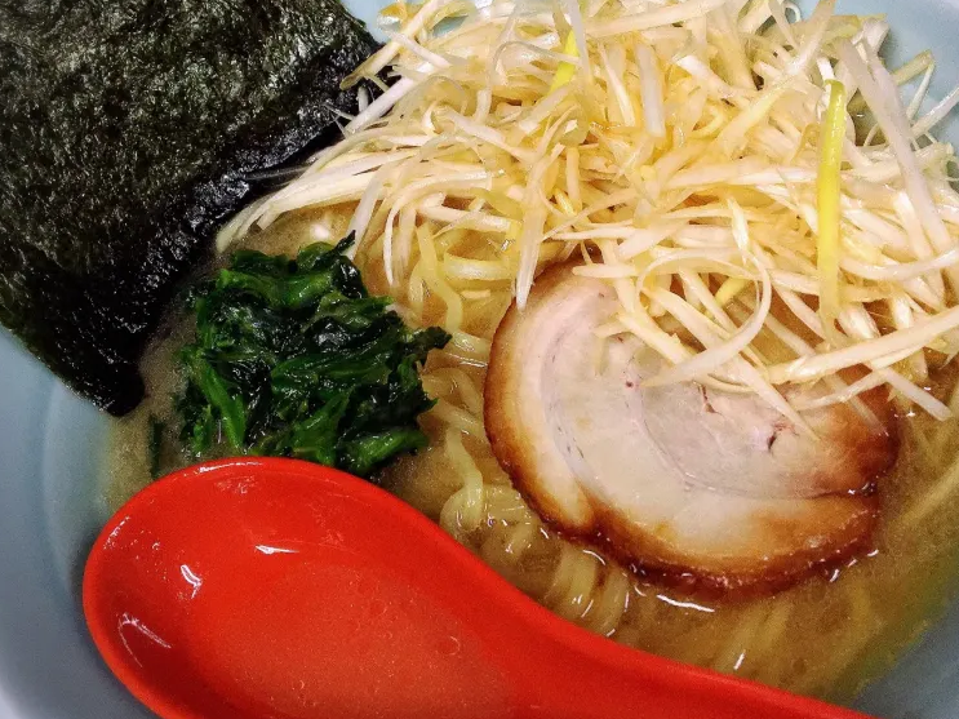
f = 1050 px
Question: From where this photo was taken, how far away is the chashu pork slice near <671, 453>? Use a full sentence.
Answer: Along the camera's viewing axis, the chashu pork slice near <671, 453> is 0.176 m out.

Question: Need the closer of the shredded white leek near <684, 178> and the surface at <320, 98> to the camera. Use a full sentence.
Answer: The nearer to the camera, of the shredded white leek near <684, 178> and the surface at <320, 98>, is the shredded white leek near <684, 178>.

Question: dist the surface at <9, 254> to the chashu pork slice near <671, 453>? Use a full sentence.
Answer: A string stretched from the surface at <9, 254> to the chashu pork slice near <671, 453> would measure 0.119 m.

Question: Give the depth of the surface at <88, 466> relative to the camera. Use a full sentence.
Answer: The surface at <88, 466> appears at a camera distance of 0.192 m.

